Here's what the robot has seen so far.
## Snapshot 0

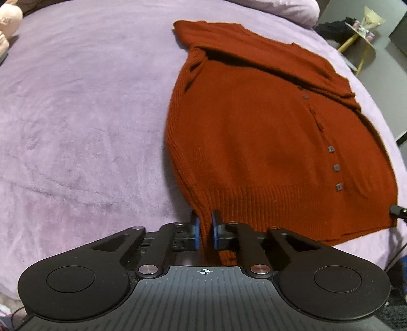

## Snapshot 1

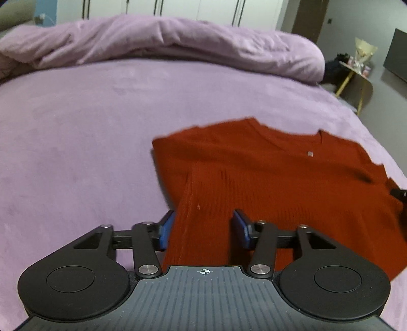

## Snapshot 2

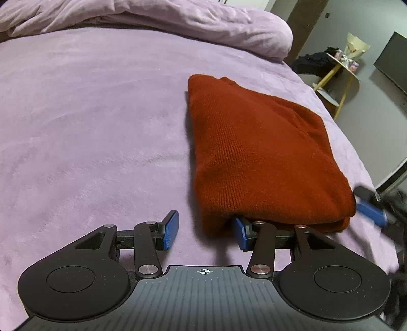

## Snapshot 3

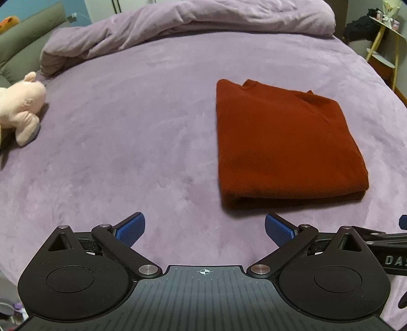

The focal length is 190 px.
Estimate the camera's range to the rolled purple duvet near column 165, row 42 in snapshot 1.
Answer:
0.551 m
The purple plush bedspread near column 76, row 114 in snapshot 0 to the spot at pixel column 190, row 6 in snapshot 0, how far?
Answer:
0.532 m
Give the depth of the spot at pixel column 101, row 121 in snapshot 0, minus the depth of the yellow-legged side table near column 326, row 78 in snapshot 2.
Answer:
-1.268 m
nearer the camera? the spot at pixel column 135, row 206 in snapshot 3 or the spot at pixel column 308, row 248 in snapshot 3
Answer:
the spot at pixel column 308, row 248 in snapshot 3
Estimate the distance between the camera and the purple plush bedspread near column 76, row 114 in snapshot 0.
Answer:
0.178 m
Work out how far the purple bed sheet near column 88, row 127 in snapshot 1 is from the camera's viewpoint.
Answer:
0.256 m
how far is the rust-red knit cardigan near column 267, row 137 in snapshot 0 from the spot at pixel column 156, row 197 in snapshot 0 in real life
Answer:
0.137 m
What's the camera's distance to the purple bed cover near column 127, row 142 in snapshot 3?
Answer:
0.336 m
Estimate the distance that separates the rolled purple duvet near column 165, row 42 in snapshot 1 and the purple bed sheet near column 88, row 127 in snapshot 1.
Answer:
0.479 m
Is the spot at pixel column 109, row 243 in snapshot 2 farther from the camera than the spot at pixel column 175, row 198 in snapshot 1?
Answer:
nope
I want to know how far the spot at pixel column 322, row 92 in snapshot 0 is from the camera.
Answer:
0.319 m
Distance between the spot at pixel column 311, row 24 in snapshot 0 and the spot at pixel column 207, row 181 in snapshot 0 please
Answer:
1.072 m
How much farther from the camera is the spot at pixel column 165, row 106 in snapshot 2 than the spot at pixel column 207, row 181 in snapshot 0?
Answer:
0.102 m
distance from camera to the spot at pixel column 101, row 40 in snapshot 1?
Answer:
0.495 m
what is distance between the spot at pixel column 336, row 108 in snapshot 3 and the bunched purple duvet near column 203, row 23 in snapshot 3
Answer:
0.686 m
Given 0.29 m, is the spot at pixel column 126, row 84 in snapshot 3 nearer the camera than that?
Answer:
nope
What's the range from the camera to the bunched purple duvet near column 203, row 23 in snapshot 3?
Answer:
0.653 m
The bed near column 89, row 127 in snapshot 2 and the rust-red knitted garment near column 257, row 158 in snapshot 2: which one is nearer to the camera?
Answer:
the rust-red knitted garment
